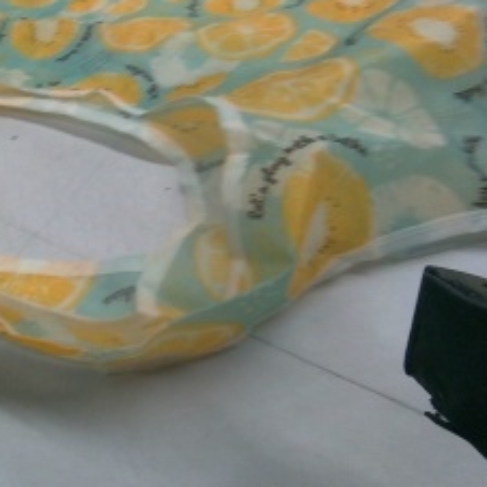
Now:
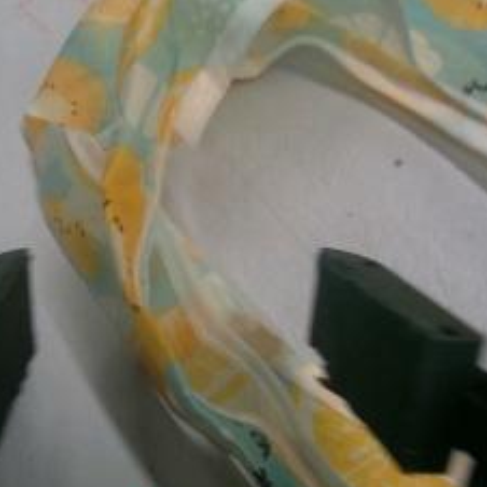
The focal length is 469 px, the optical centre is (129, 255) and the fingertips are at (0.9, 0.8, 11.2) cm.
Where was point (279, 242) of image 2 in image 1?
out of view
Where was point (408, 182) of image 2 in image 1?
[21, 144]
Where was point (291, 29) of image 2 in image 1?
out of view
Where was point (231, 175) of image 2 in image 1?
out of view
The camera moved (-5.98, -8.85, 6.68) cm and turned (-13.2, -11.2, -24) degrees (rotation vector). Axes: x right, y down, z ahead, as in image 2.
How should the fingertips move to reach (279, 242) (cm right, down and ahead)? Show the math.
Same point in image 1: out of view, so can't triangulate
Depth ≈ 13.8 cm
Right of the camera = (x - centre x) × depth / focal length = (279 - 129) × 13.8 / 469 = 4.4 cm
Down from the camera = (y - centre y) × depth / focal length = (242 - 255) × 13.8 / 469 = -0.4 cm
From the fingertips = (right, down, depth) - fingertips = (4.4, -0.4, 13.8) - (0.9, 0.8, 11.2) = (3.5, -1.2, 2.6) cm
Between the fingers? no
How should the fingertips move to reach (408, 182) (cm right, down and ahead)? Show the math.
Same point in image 1: (21, 144)
Lens distortion: small
Without the rotation = (21, 144) rotated by (13.2, 11.2, 24) degrees = (188, 8)
Parallax in x = 188 - 408 = -220 px
Pixels from centre = 188 - 129 = 59 px
Depth = (focal length × move right - pixels from centre × move ahead) / parallax = (469 × (-5.98) - 59 × 6.68) / (-220) = (-2804.62 - 394.12) / (-220) = -3198.74 / (-220) = 14.5 cm
Right of the camera = (x - centre x) × depth / focal length = (408 - 129) × 14.5 / 469 = 8.6 cm
Down from the camera = (y - centre y) × depth / focal length = (182 - 255) × 14.5 / 469 = -2.3 cm
From the fingertips = (right, down, depth) - fingertips = (8.6, -2.3, 14.5) - (0.9, 0.8, 11.2) = (7.7, -3.1, 3.3) cm
Between the fingers? no
